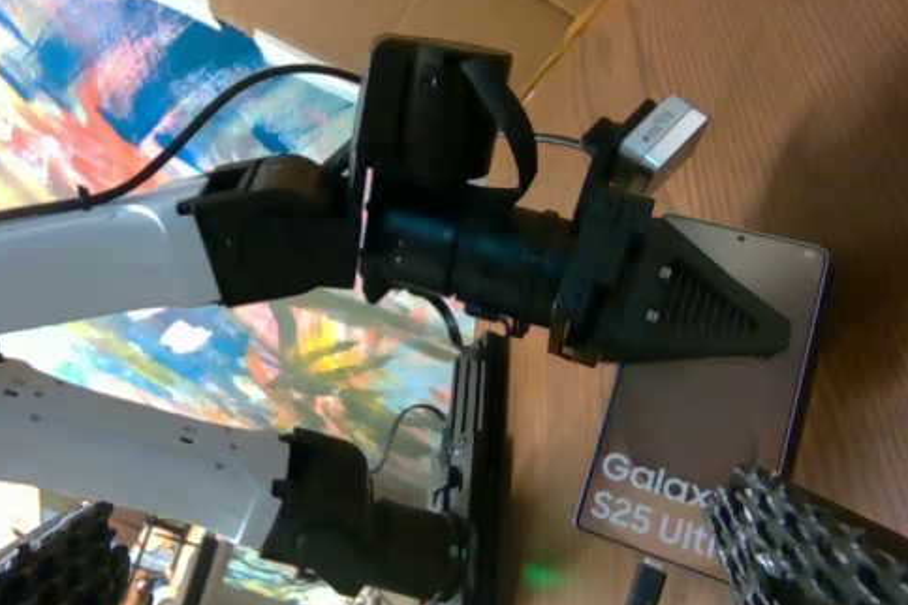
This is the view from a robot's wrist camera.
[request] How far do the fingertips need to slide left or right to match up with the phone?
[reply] 13.8 cm right.
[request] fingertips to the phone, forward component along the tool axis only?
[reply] Approx. 15.5 cm.
